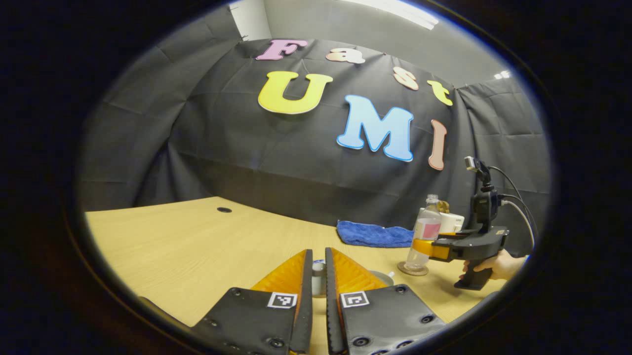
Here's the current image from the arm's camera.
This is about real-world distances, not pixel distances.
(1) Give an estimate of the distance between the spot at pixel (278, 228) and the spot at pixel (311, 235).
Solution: 4.5 inches.
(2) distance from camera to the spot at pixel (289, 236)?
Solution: 17.5 inches.
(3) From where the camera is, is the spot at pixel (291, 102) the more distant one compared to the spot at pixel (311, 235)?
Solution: Yes.
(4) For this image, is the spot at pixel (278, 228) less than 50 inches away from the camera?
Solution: Yes.
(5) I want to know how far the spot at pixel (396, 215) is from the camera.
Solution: 26.8 inches.
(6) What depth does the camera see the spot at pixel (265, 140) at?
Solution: 26.1 inches.
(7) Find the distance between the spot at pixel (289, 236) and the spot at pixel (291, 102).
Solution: 26.4 inches.
